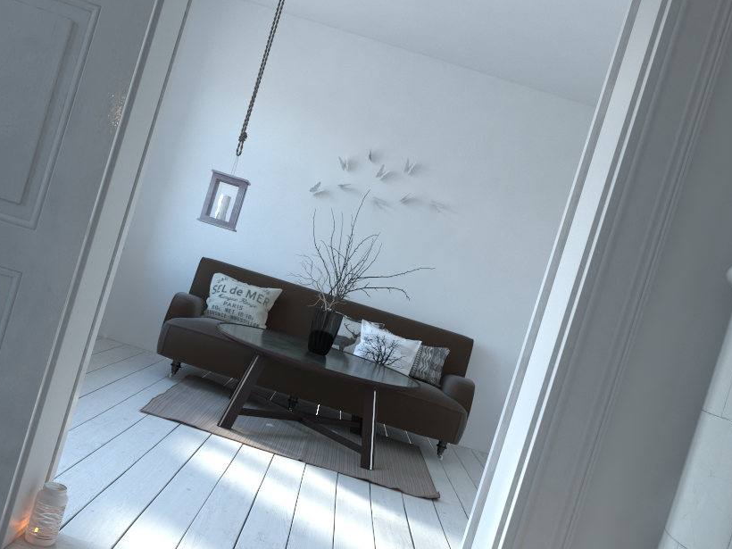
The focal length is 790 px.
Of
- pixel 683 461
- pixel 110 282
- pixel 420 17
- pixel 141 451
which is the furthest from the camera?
pixel 420 17

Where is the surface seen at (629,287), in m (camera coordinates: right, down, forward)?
(0.70, 0.04, 2.12)

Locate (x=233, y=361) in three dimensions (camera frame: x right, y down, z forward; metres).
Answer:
(-0.87, 0.57, 5.13)

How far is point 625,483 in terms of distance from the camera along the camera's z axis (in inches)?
85.7

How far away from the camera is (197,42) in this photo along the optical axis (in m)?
6.12

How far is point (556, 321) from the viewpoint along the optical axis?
2.21m

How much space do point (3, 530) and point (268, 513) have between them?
1.22 m

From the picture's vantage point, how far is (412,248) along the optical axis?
6150 millimetres

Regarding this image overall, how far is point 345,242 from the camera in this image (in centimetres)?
614

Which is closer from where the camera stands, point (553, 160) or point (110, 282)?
point (110, 282)

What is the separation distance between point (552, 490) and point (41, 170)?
159cm

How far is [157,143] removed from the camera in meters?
6.11

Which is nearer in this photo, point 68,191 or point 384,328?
point 68,191

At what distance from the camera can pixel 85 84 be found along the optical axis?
2040mm

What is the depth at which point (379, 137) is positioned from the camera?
6.15m

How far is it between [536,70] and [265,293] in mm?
2522

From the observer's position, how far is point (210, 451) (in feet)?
12.5

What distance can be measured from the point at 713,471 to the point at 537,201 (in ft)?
14.7

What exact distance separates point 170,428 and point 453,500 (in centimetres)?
157

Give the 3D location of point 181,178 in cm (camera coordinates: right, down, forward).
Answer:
(-143, -74, 611)

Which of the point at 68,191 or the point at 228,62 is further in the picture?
the point at 228,62

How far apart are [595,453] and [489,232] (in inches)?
163

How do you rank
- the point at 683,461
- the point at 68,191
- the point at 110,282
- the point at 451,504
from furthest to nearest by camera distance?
the point at 451,504
the point at 110,282
the point at 683,461
the point at 68,191
